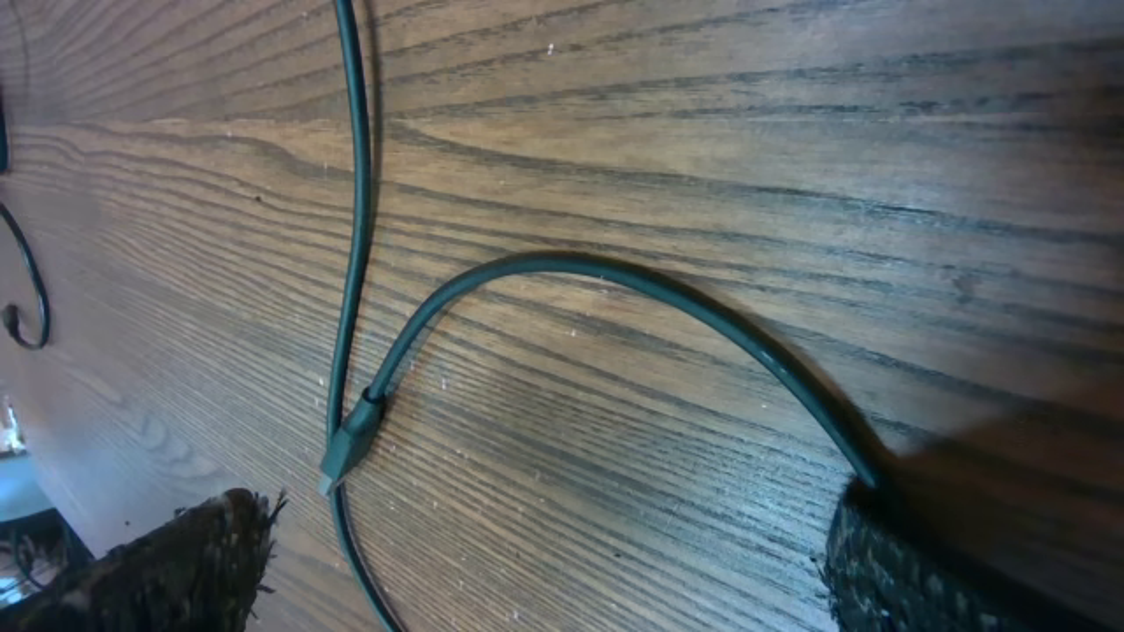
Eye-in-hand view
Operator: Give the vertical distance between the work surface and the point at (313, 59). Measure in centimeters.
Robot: 0 cm.
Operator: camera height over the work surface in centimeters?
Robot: 9 cm.
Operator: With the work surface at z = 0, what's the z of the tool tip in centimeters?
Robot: 3 cm.
